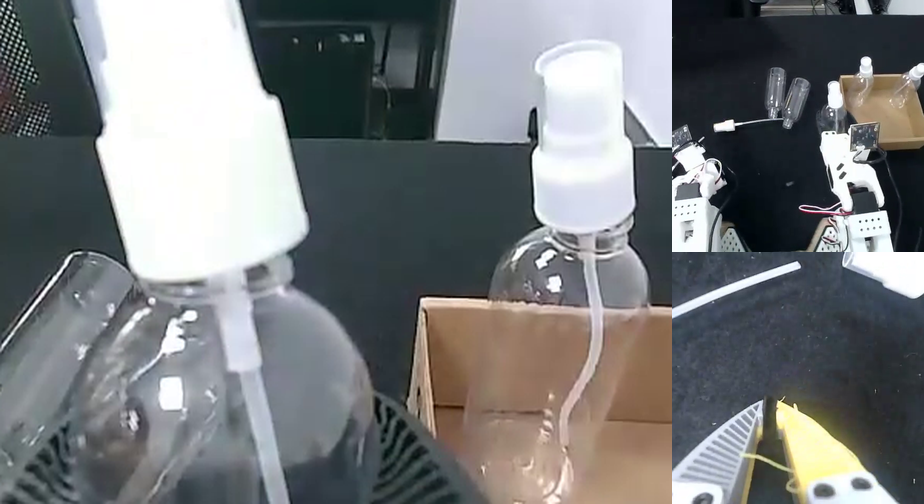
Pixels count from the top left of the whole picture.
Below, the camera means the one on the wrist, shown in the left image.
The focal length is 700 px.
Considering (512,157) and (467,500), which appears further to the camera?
(512,157)

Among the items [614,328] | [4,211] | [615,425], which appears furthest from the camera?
[4,211]

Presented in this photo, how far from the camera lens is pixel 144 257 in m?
0.088

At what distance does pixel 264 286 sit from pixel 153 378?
1.9 centimetres

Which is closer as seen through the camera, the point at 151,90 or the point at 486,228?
the point at 151,90

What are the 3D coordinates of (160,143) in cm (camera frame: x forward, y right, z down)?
(8.3, -2.1, -1.3)

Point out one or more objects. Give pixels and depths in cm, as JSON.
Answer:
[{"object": "capped bottle", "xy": [191, 380], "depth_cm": 8.9}]

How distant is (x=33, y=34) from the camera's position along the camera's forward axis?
43.9cm

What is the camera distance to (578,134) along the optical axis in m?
0.166

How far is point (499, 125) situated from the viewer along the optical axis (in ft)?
6.231

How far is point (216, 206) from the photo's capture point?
0.085 meters

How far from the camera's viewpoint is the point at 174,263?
8.7cm

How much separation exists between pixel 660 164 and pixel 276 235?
0.342 m

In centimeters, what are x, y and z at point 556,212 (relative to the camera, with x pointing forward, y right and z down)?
(17.8, 5.4, -0.9)

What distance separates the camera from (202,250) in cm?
8.6

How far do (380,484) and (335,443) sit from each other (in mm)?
11

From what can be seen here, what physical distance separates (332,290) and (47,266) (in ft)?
0.439

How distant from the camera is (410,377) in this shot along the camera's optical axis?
0.266 metres
